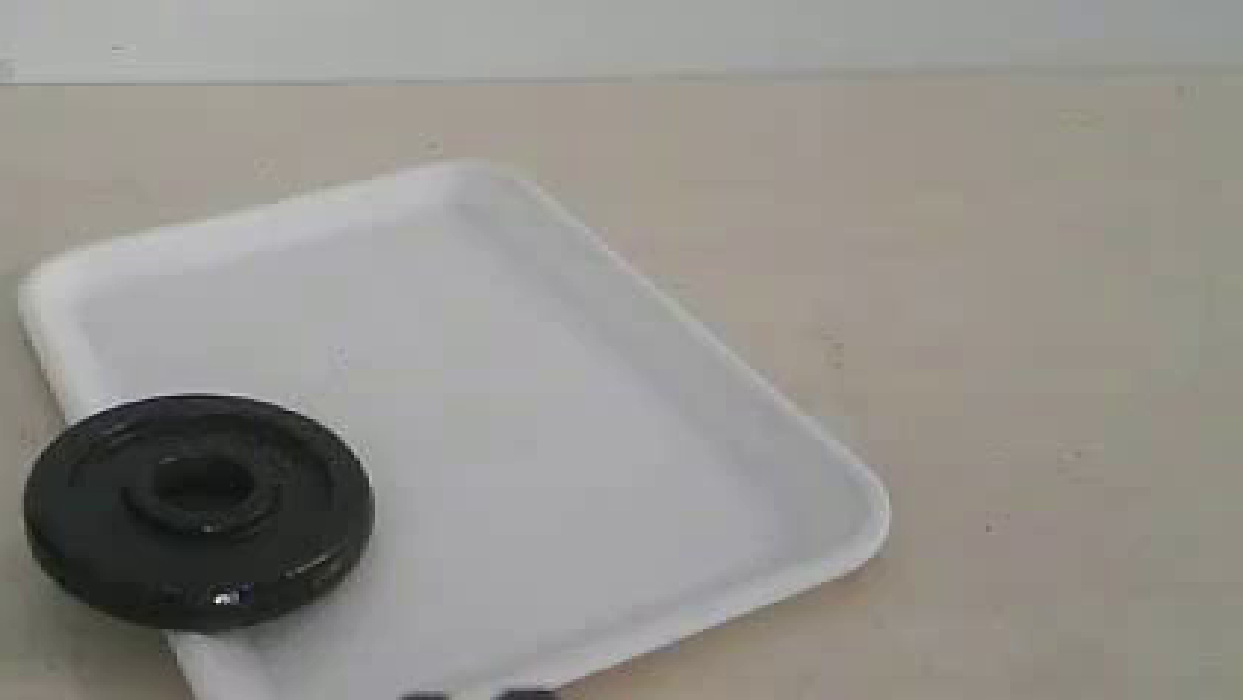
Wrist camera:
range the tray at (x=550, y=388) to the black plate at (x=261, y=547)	5.1 inches
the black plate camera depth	14.9 inches
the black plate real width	3.6 inches
